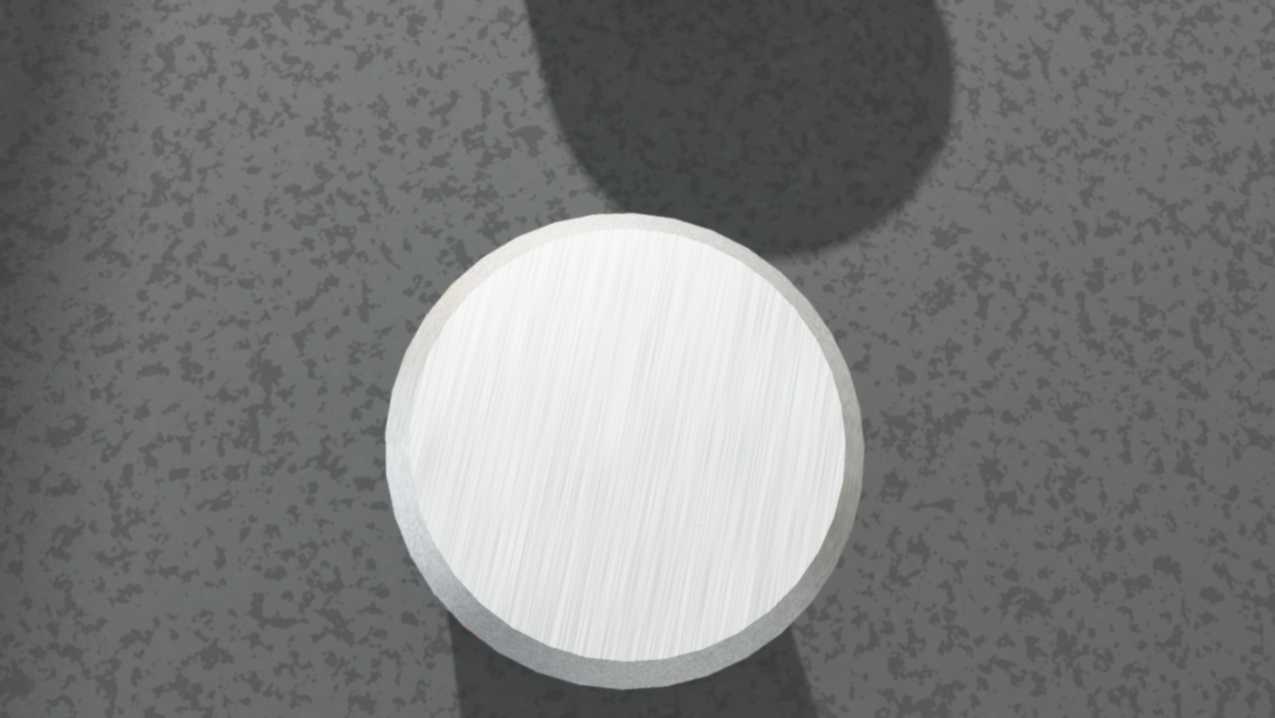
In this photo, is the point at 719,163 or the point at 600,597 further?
the point at 719,163

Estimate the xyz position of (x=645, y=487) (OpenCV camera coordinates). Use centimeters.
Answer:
(0.1, 1.9, 18.2)

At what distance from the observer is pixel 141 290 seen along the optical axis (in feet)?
0.962

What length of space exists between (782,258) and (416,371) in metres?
0.146

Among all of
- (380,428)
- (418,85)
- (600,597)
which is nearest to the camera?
(600,597)

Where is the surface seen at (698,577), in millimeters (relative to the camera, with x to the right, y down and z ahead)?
(9, 32, 179)

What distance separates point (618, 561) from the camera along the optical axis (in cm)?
17.9

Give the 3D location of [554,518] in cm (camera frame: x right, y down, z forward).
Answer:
(-1.2, 2.4, 18.0)

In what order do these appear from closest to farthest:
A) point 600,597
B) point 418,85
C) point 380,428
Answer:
point 600,597, point 380,428, point 418,85

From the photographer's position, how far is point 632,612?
177mm

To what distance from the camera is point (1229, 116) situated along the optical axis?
32.9cm

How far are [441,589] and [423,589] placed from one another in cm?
10.8

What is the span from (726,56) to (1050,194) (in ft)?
0.304

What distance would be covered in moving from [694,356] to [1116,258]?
176mm

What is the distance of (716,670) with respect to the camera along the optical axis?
180 millimetres

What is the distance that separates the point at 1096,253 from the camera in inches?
12.45

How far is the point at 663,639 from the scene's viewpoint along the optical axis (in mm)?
177

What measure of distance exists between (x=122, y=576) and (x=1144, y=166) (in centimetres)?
27.6

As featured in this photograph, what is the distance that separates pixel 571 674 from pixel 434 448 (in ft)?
0.127

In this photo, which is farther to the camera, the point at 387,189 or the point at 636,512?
the point at 387,189

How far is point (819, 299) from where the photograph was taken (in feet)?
1.008

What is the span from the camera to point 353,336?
295 millimetres

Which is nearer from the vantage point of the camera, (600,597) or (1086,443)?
(600,597)
